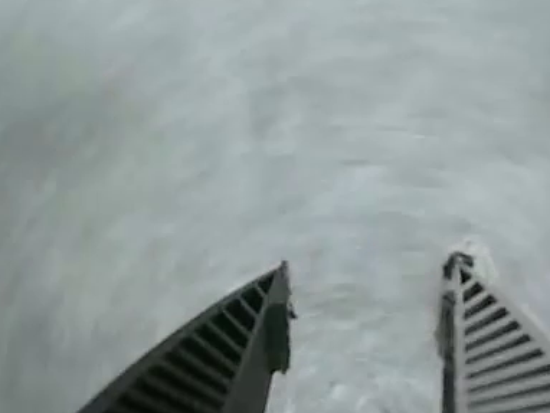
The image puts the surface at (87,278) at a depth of 33.9cm.
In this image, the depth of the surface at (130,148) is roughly 34.7cm.
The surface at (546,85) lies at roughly 31.0cm from the camera.
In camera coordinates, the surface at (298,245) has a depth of 32.1cm.
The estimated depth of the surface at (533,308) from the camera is 29.6cm.
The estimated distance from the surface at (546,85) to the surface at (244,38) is 15.6cm.
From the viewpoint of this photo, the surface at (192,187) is 33.7cm away.
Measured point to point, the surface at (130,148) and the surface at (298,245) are 10.4cm apart.
